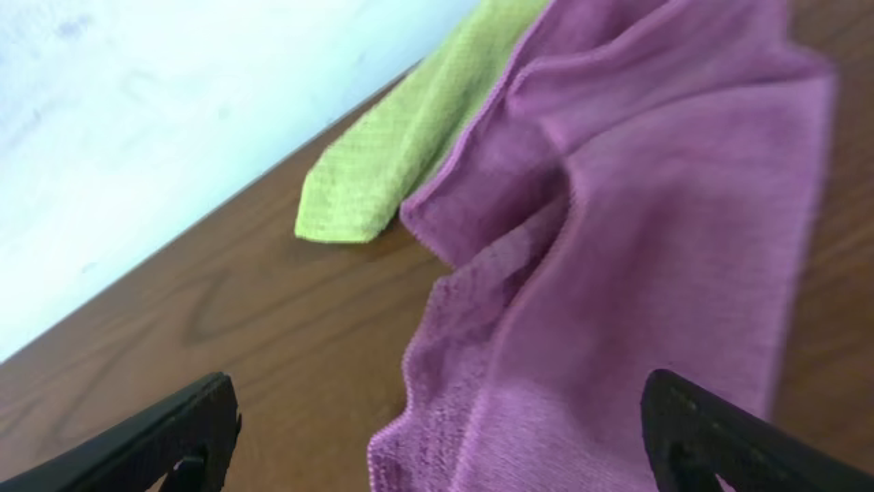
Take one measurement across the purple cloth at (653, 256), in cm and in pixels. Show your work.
Actual size: about 14.5 cm
Edges: (404, 222), (795, 276)
Apparent size = sqrt((795 - 404)^2 + (276 - 222)^2) = 395 px
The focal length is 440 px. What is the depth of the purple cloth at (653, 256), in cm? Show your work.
Depth = focal length * actual size / apparent size = 440 * 14.5 / 395 = 16.2 cm
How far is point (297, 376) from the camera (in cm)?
23.6
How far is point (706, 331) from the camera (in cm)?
14.3
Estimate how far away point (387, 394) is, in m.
0.209
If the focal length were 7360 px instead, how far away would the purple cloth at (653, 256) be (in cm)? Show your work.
Depth = focal length * actual size / apparent size = 7360 * 14.5 / 395 = 270.2 cm
